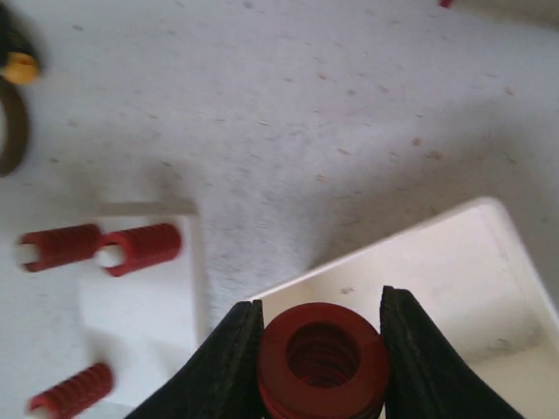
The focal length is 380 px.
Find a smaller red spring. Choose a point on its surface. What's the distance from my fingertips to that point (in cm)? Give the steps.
Where the fingertips would meet: at (315, 313), depth ≈ 9.6 cm
Smaller red spring: at (64, 246), depth ≈ 28.2 cm
Forward = object depth - fingertip depth = 28.2 - 9.6 = 18.6 cm
Right of the fingertips ≈ -18.6 cm
Down from the fingertips ≈ 1.5 cm
Straight-line distance = √(forward² + right² + down²) = √(18.6² + (-18.6)² + 1.5²) = 26.3 cm
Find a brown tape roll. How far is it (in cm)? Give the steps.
Position in the image: (16, 116)
Opposite edges: (14, 88), (14, 169)
Apparent size = 169 - 88 = 81 px
Actual size ≈ 7.6 cm
Distance = focal length × actual size / apparent size = 380 × 7.6 / 81 = 35.7 cm
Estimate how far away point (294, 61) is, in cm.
26.9
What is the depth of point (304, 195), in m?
0.270
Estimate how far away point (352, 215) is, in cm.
25.9
